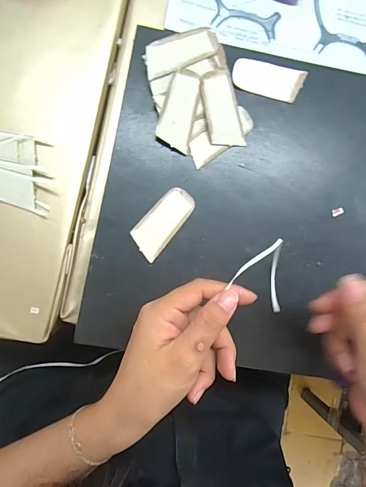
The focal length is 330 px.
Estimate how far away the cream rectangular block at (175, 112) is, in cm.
30.3
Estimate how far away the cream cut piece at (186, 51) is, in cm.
30.3
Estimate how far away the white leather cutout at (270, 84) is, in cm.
32.0
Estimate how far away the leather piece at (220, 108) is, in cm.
30.9
